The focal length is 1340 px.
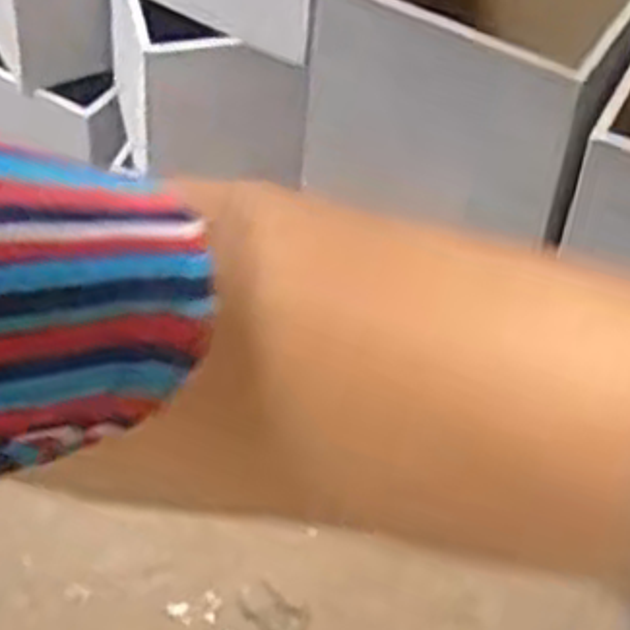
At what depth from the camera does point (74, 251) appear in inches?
10.56

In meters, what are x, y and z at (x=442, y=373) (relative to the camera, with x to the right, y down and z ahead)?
(0.028, 0.013, 0.296)

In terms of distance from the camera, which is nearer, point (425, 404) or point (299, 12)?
point (425, 404)

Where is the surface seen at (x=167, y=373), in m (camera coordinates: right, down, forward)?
(-0.032, 0.012, 0.294)

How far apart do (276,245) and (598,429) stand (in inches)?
3.43

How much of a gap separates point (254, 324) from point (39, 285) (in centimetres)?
7.1

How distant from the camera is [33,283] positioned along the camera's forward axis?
258 millimetres

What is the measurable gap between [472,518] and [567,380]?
1.58 inches

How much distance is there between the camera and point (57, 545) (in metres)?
0.569

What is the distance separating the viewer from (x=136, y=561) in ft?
1.870

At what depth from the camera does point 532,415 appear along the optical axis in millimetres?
290

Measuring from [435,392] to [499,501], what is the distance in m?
0.027

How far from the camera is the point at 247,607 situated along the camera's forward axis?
57.3 cm

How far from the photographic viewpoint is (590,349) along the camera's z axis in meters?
0.284

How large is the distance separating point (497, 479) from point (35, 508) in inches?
12.80

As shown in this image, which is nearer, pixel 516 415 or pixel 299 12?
pixel 516 415

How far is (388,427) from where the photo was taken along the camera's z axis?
0.304m

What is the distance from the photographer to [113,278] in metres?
0.276

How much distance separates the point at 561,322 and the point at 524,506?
0.041m

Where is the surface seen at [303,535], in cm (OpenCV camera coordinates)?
(-0.5, 9.3, 58.1)
